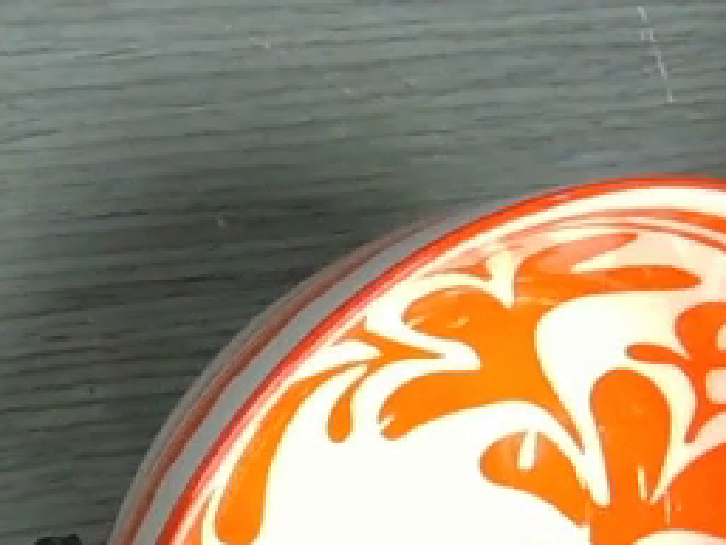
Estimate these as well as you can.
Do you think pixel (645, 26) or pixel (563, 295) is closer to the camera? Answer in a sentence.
Pretty sure it's pixel (563, 295).
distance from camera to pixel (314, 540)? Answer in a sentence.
It's 161mm away.
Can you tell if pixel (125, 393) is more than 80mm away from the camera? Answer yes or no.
yes
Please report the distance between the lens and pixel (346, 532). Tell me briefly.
Around 164mm.
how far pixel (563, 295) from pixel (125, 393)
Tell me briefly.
Best guess: 61mm.
